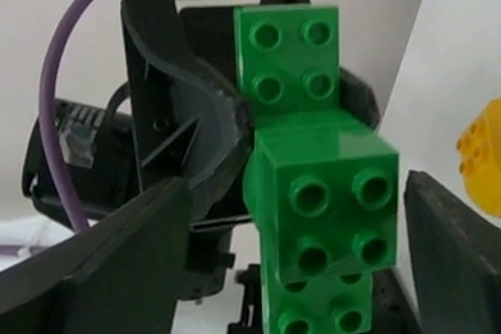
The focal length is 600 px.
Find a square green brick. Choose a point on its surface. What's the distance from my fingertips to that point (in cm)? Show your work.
Where the fingertips would meet: at (297, 187), depth ≈ 14.9 cm
Square green brick: at (287, 44), depth ≈ 17.9 cm
Forward = object depth - fingertip depth = 17.9 - 14.9 = 3.0 cm
Right of the fingertips ≈ -0.4 cm
Down from the fingertips ≈ -3.8 cm
Straight-line distance = √(forward² + right² + down²) = √(3.0² + (-0.4)² + (-3.8)²) = 4.9 cm
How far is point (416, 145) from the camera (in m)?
0.62
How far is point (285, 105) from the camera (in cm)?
18.1
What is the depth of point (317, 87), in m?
0.18
